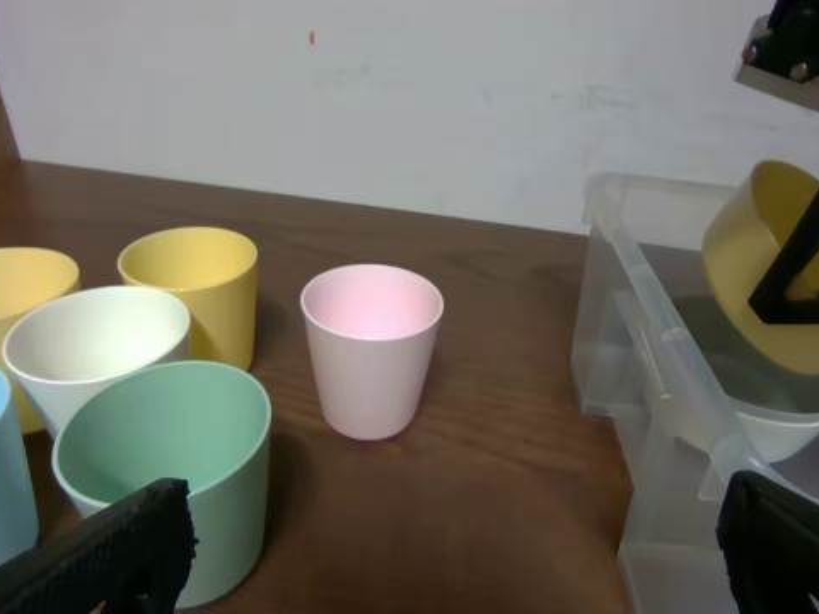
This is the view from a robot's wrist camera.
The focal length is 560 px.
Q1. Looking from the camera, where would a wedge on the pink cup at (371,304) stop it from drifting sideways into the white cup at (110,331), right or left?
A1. left

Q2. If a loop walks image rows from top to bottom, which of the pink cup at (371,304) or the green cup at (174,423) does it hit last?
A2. the green cup

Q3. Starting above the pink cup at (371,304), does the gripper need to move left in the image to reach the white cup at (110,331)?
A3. yes

